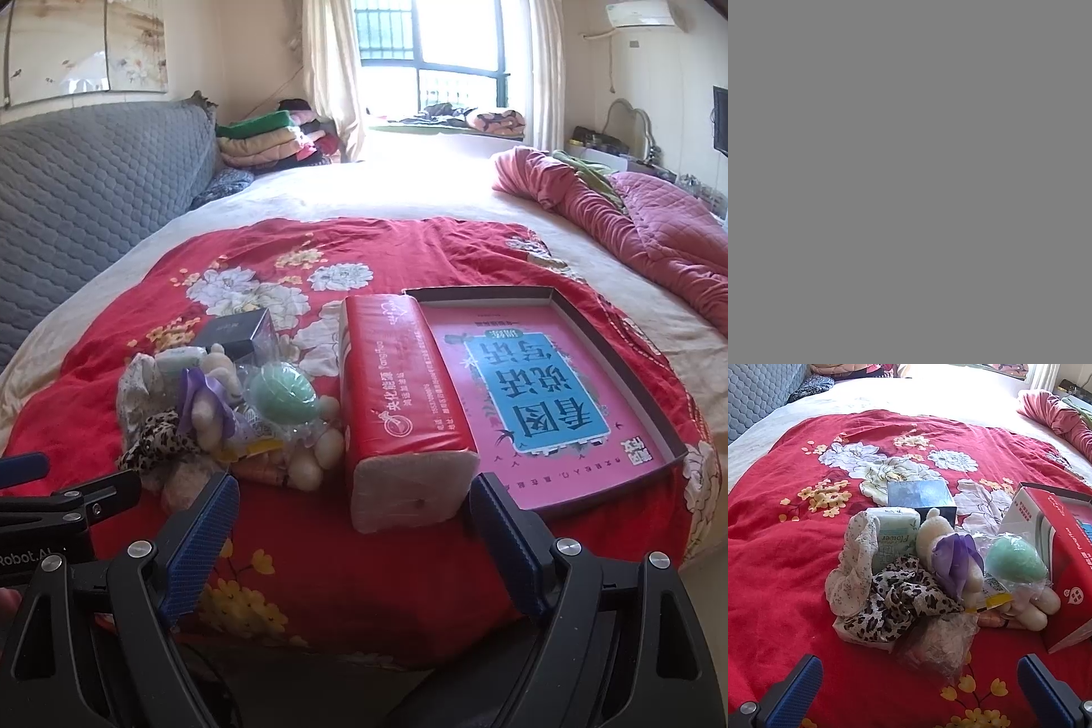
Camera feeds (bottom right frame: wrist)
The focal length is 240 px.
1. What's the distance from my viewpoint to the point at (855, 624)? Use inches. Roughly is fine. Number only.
7
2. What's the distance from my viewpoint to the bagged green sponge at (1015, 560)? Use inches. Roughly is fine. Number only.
8
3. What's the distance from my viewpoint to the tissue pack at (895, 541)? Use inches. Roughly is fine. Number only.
9
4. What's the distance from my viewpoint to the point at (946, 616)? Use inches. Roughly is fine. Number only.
7
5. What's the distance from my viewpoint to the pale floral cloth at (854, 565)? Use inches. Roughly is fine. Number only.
7
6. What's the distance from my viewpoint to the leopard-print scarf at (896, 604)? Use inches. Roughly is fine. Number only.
7
